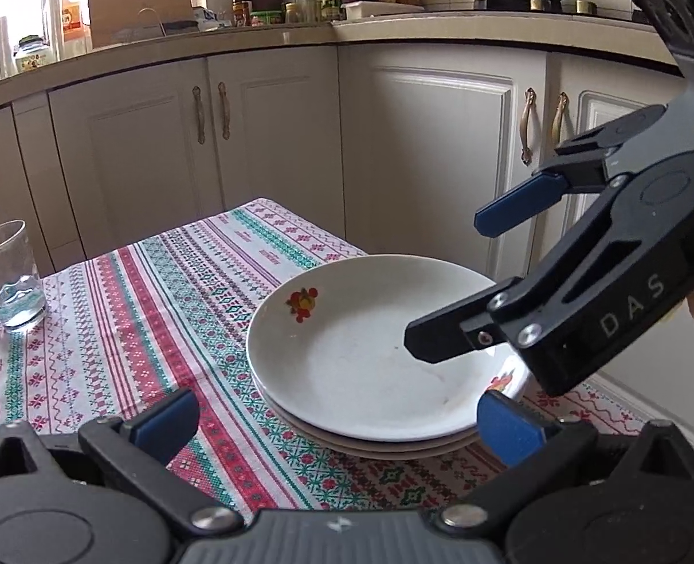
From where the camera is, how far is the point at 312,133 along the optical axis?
44.63 inches

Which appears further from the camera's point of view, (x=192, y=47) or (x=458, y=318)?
(x=192, y=47)

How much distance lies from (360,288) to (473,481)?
0.17 meters

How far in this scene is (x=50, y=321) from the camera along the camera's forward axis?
364 millimetres

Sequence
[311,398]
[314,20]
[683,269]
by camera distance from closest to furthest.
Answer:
[683,269], [311,398], [314,20]

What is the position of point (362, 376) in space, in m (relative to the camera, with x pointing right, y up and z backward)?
(0.011, -0.064, -0.285)

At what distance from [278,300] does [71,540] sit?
25.6cm

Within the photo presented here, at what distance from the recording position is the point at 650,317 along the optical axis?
0.09 meters

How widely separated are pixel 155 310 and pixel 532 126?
0.68m

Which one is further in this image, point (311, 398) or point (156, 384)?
point (156, 384)

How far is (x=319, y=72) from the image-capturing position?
106.0 centimetres

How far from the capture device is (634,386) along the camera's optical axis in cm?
69.1

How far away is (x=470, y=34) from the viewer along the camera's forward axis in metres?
0.68

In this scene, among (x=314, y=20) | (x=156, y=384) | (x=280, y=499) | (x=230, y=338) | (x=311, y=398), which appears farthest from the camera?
(x=314, y=20)

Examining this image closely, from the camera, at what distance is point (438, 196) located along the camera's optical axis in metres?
0.97

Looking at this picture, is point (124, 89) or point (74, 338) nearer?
point (74, 338)

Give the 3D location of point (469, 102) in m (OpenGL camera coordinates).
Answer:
(0.249, 0.364, -0.791)

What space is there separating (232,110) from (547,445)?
41.63 inches

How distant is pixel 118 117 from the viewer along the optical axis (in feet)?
2.67

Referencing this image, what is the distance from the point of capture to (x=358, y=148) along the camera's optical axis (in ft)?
3.80

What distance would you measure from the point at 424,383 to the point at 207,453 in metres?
0.15

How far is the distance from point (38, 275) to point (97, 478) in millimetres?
391

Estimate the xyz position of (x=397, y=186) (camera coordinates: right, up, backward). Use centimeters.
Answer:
(13.0, 24.6, -108.0)
